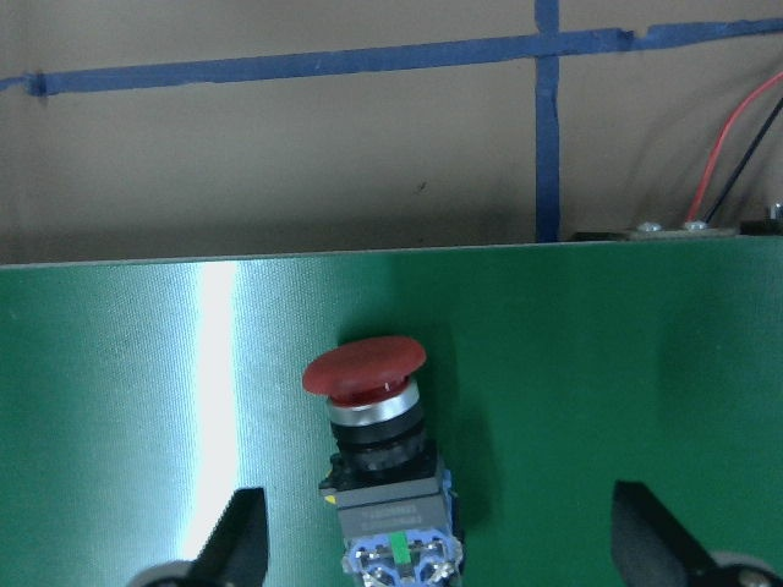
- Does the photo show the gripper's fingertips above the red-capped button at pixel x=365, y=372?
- No.
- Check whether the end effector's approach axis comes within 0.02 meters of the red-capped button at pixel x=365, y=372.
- No
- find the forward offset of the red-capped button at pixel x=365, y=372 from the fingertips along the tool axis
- It's 0.019 meters.
